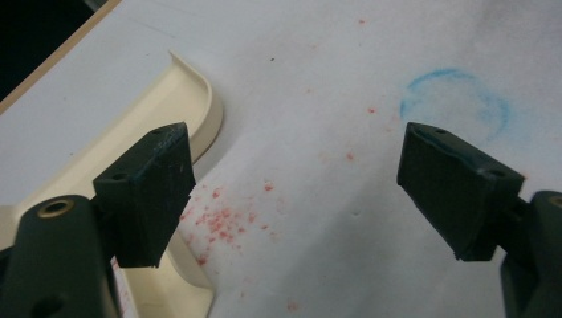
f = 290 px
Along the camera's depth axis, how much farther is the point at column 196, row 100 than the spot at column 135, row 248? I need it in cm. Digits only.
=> 12.8
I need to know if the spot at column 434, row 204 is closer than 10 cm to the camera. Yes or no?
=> Yes
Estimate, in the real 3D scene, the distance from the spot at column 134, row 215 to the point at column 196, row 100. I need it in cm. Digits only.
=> 14.5
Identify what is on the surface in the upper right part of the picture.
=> It is a blue, roughly ring-shaped mark.
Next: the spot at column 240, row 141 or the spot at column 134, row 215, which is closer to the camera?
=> spot at column 134, row 215
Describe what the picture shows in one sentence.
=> Two black gripper fingers are held over a pale surface with scattered red bits, a blue ring-shaped mark and a cream-colored plastic object with raised, curved edges.
